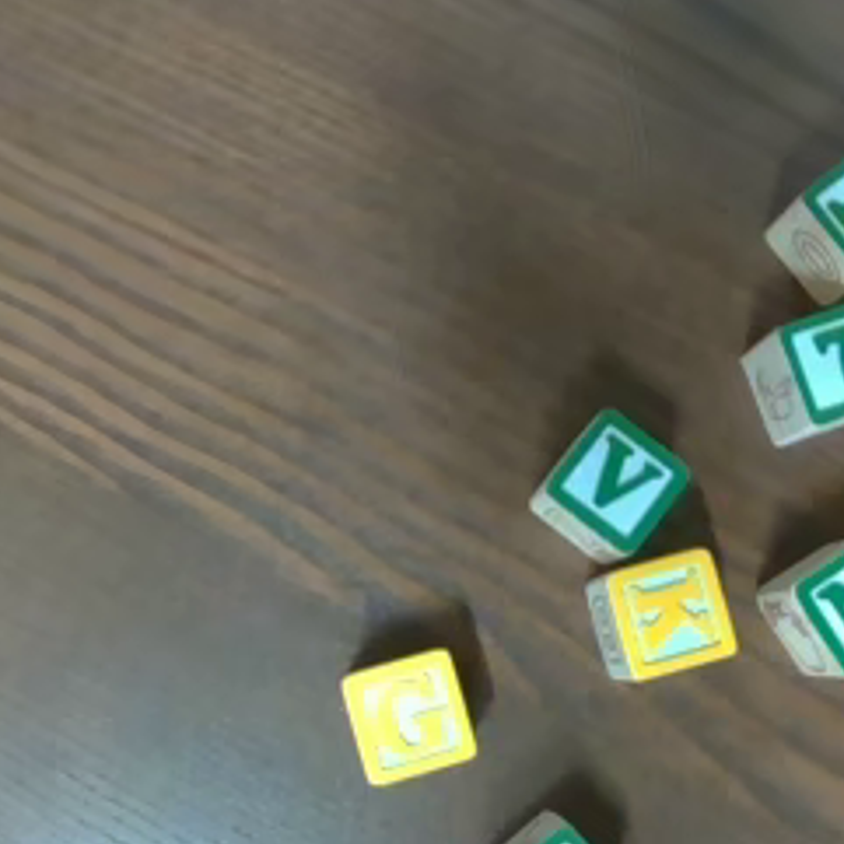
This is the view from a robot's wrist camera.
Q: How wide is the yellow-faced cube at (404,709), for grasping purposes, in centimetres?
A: 3.1
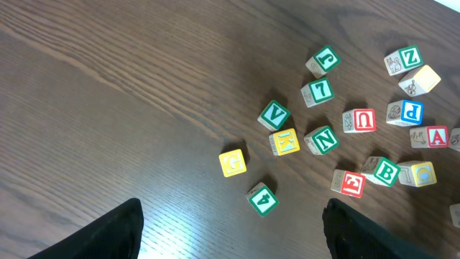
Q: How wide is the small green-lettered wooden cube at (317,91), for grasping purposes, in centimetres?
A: 3.9
